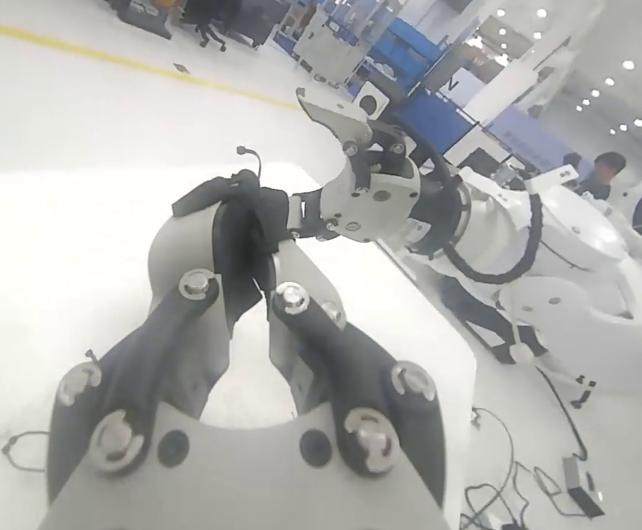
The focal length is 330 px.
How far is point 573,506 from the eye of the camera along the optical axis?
205.3cm

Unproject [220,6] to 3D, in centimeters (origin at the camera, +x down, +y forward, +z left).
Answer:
(-280.1, 303.6, 107.2)

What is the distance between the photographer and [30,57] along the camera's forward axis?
1223 millimetres

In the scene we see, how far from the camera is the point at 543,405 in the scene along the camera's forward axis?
2.585 m

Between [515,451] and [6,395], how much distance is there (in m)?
2.280

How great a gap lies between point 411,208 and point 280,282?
180 millimetres

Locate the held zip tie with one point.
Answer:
(241, 150)

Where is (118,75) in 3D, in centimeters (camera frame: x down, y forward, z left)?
(-112.5, 161.7, 120.4)

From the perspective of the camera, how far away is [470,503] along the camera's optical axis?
5.235ft

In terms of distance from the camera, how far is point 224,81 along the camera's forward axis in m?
2.559

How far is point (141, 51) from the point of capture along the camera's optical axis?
1.922 meters

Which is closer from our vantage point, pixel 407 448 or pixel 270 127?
pixel 407 448

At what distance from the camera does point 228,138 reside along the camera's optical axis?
2.083 meters

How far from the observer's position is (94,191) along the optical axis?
1.184ft

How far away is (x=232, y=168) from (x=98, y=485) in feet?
2.041

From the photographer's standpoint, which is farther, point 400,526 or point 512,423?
point 512,423

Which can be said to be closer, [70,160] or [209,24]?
[70,160]

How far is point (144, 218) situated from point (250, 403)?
10.10 inches
